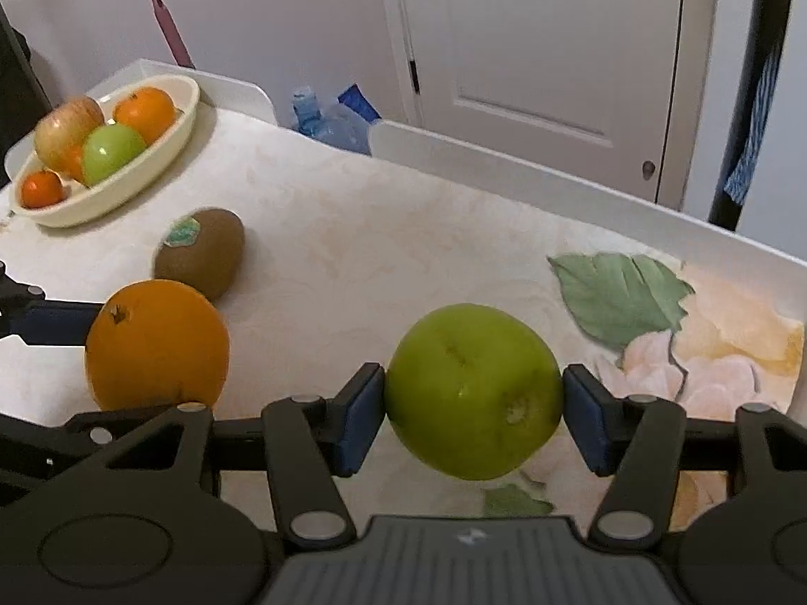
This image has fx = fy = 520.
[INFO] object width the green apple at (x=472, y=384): 45 millimetres
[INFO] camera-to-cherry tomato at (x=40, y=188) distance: 321 millimetres
